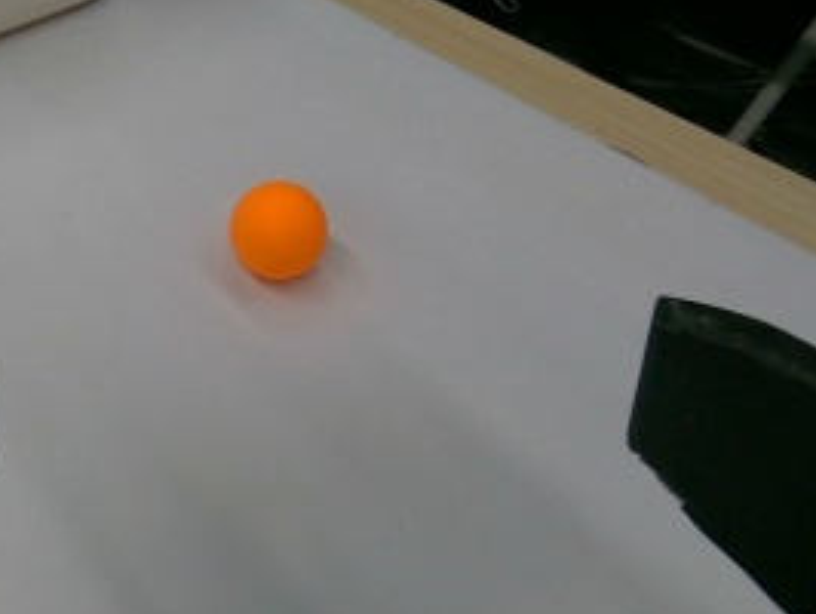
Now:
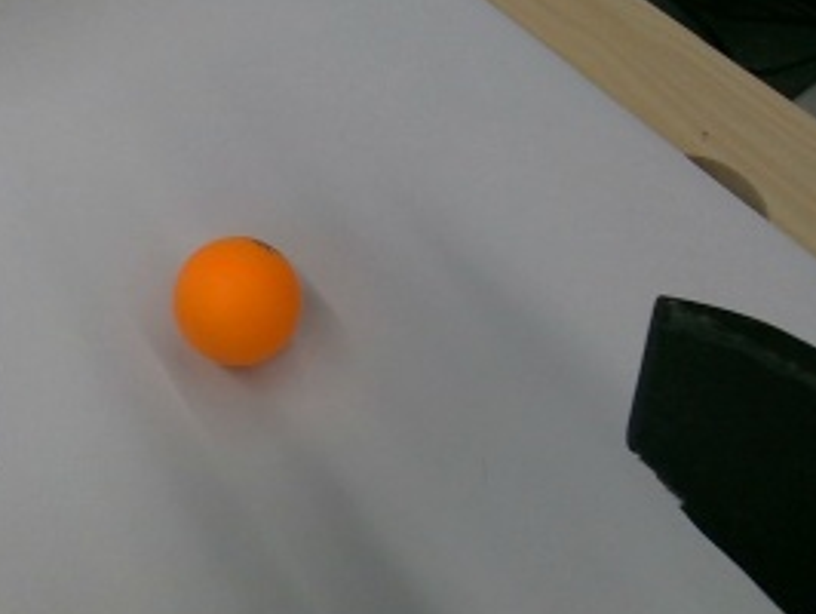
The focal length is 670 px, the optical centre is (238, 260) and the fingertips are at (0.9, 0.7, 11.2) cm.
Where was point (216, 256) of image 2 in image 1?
[262, 192]
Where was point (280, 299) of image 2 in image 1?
[313, 224]
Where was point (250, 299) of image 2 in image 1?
[291, 221]
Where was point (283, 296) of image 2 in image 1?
[315, 222]
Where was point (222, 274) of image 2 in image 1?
[270, 202]
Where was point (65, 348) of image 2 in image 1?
[139, 286]
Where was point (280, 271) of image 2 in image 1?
[312, 204]
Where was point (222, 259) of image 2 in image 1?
[267, 193]
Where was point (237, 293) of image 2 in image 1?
[282, 216]
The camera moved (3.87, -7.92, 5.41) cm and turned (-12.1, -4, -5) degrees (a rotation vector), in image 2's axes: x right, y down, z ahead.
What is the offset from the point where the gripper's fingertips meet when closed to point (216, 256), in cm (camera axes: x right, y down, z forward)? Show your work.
Match in image 1: (262, 192)
Lens distortion: small
With the camera's turn undone = (262, 192) rotated by (12.1, 4, 5) degrees = (324, 48)
Parallax in y = 48 − 256 = -208 px
Pixels from centre = 48 − 260 = -212 px
Depth = (focal length × move down − pixels from centre × move ahead) ÷ parallax = (670 × (-7.92) − (-212) × 5.41) ÷ (-208) = (-5306.4 − (-1146.92)) ÷ (-208) = -4159.48 ÷ (-208) = 20.0 cm
Right of the camera = (x − centre x) × depth ÷ focal length = (216 − 238) × 20.0 ÷ 670 = -0.7 cm
Down from the camera = (y − centre y) × depth ÷ focal length = (256 − 260) × 20.0 ÷ 670 = -0.1 cm
Offset = (right, down, depth) − fingertips = (-0.7, -0.1, 20.0) − (0.9, 0.7, 11.2) = (-1.6, -0.8, 8.8) cm
Would closing now pinch that exact spot? no
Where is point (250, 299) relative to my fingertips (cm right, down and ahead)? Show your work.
Match in image 1: (291, 221)
Lens distortion: small
With the camera's turn undone = (291, 221) rotated by (12.1, 4, 5) degrees = (351, 81)
Parallax in y = 81 − 299 = -218 px
Pixels from centre = 81 − 260 = -179 px
Depth = (focal length × move down − pixels from centre × move ahead) ÷ parallax = (670 × (-7.92) − (-179) × 5.41) ÷ (-218) = (-5306.4 − (-968.39)) ÷ (-218) = -4338.01 ÷ (-218) = 19.9 cm
Right of the camera = (x − centre x) × depth ÷ focal length = (250 − 238) × 19.9 ÷ 670 = 0.4 cm
Down from the camera = (y − centre y) × depth ÷ focal length = (299 − 260) × 19.9 ÷ 670 = 1.2 cm
Offset = (right, down, depth) − fingertips = (0.4, 1.2, 19.9) − (0.9, 0.7, 11.2) = (-0.5, 0.5, 8.7) cm
Would closing now pinch that exact spot? no
